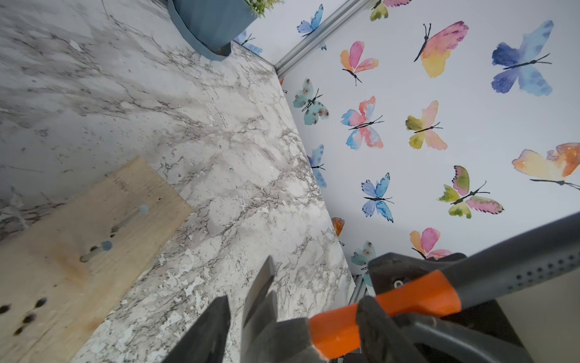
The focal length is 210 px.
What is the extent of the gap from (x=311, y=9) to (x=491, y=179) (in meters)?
0.614

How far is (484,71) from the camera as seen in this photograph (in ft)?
1.630

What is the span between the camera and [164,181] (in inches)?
9.61

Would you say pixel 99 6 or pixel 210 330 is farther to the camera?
pixel 99 6

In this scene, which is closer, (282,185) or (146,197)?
(146,197)

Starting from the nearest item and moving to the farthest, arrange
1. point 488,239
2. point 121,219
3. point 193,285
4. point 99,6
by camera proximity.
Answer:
point 121,219, point 193,285, point 99,6, point 488,239

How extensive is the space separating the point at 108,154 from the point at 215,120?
18.9 centimetres

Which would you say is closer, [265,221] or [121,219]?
[121,219]

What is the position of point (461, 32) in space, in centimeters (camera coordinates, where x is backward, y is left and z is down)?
(-51.0, -40.7, -33.2)

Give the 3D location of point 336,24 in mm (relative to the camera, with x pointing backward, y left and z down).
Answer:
(-637, -137, -436)

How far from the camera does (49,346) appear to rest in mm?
140

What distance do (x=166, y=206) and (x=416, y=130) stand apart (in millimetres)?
615

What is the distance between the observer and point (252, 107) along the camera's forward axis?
51.7 centimetres

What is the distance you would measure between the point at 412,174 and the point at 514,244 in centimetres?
56.4

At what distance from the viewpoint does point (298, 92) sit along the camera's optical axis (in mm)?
745

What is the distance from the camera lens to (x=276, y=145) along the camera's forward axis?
55.4 centimetres

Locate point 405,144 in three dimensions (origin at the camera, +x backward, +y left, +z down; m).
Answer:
(-0.600, -0.325, -0.096)

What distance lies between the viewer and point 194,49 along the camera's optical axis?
409mm

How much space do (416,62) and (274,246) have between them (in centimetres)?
57.1

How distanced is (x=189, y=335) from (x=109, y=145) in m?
0.262

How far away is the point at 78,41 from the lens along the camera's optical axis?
0.832 feet

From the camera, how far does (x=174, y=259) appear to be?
26.0 cm

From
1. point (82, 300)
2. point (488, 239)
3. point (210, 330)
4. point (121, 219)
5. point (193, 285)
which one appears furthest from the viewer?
point (488, 239)
